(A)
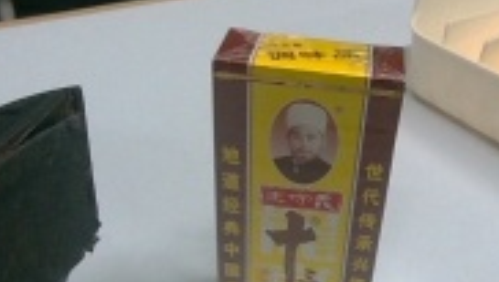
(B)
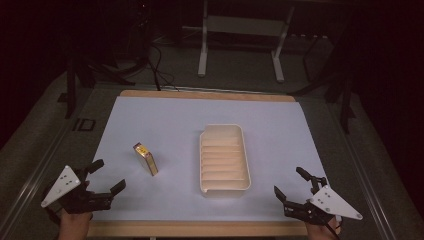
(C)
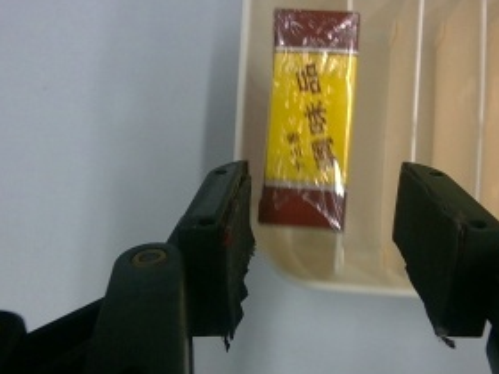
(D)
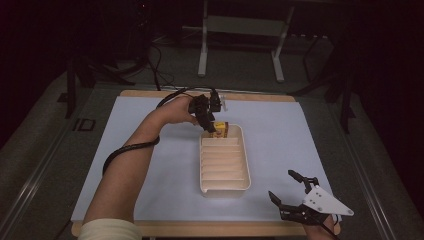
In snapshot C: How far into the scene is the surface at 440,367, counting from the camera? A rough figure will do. about 213 mm
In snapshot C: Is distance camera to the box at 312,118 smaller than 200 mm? yes
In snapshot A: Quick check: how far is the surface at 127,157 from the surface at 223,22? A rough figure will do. about 195 mm
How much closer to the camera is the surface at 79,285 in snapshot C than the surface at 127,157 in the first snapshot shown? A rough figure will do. 86 mm
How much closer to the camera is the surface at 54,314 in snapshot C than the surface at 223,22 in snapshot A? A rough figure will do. 237 mm
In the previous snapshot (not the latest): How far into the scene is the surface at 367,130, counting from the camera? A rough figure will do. about 216 mm
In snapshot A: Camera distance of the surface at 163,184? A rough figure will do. about 328 mm
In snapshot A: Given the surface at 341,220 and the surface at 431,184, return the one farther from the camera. the surface at 431,184
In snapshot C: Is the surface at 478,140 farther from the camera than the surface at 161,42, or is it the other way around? the surface at 161,42
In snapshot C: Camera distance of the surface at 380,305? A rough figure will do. about 220 mm
